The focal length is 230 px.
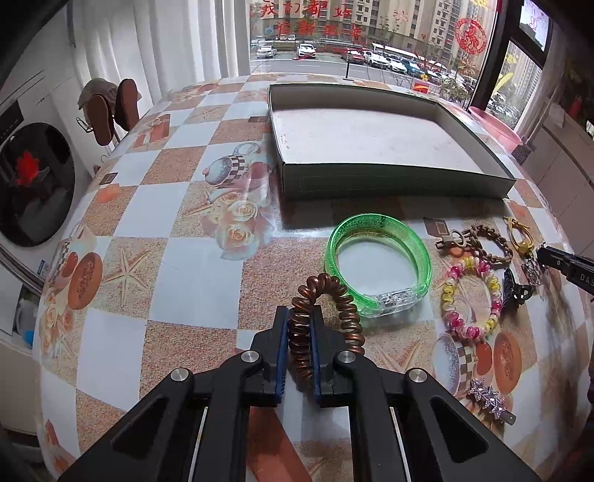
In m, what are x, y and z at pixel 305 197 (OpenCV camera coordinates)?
(0.005, -0.045, 0.178)

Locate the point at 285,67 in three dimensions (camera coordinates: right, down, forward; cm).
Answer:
(-24.1, -318.3, 295.9)

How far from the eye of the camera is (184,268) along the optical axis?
0.14 meters

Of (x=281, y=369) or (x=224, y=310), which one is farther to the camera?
(x=224, y=310)

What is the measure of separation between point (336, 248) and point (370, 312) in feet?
0.17

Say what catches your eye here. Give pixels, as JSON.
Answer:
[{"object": "green bangle", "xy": [379, 263]}, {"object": "copper spiral hair tie", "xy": [323, 319]}]

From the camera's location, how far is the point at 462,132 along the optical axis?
0.819ft

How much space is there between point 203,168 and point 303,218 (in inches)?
4.62

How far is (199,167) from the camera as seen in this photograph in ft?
0.67

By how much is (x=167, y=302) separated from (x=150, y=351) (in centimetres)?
3.5

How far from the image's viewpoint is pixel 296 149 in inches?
8.50

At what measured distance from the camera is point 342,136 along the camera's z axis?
233 mm

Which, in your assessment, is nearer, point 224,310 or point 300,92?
point 224,310

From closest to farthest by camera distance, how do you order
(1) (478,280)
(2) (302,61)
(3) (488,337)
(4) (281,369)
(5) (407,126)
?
1. (4) (281,369)
2. (3) (488,337)
3. (1) (478,280)
4. (5) (407,126)
5. (2) (302,61)

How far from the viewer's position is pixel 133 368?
0.336 ft

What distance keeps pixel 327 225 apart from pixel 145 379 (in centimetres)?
16.6

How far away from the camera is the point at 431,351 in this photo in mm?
120

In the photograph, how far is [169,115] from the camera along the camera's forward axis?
0.28 m
